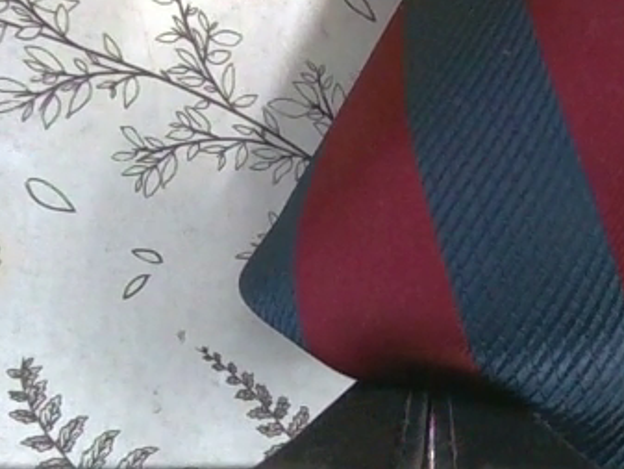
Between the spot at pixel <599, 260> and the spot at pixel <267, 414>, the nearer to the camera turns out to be the spot at pixel <599, 260>.
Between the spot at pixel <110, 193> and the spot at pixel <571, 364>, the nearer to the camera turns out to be the spot at pixel <571, 364>.
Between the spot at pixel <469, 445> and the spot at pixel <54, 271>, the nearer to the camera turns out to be the spot at pixel <469, 445>.
